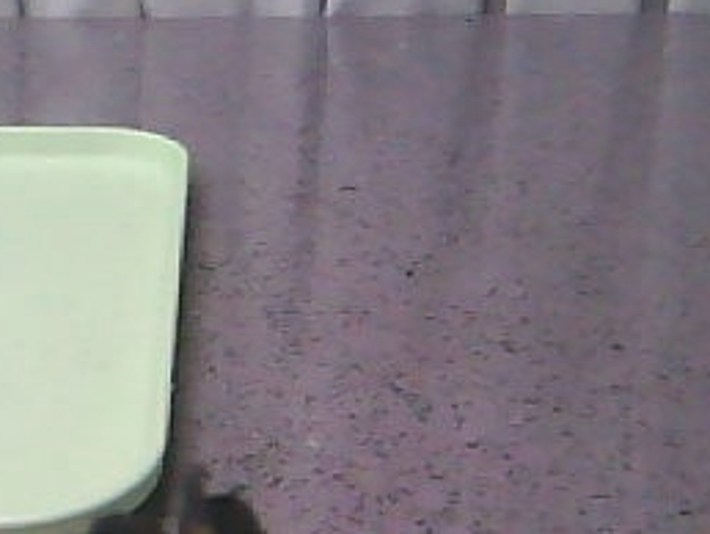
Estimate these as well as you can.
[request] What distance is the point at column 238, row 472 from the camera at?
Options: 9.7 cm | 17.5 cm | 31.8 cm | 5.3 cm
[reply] 31.8 cm
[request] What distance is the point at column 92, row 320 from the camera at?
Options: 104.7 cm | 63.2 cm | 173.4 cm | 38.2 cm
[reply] 38.2 cm
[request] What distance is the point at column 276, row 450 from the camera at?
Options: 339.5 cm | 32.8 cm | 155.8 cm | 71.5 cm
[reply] 32.8 cm
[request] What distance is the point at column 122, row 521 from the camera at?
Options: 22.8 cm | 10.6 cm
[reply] 10.6 cm
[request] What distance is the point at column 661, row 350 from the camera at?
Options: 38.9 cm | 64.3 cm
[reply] 38.9 cm
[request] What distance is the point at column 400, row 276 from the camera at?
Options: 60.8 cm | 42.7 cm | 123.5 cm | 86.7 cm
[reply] 42.7 cm
